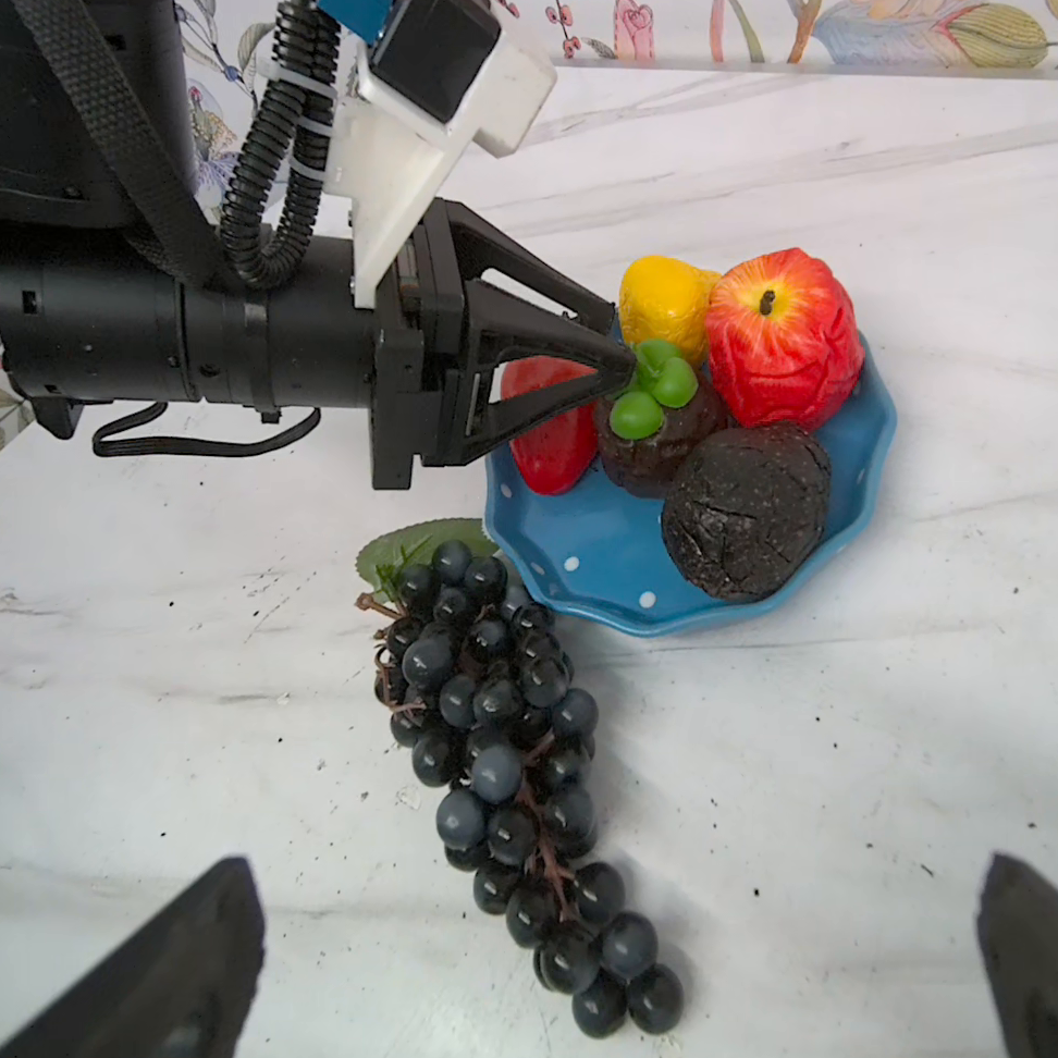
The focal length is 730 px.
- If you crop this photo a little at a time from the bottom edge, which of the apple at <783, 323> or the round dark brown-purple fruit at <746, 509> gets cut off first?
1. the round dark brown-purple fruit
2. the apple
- 1. the round dark brown-purple fruit
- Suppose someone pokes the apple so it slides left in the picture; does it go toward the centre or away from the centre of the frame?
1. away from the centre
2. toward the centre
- 2. toward the centre
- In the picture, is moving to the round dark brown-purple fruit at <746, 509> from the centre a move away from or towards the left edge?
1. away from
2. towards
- 1. away from
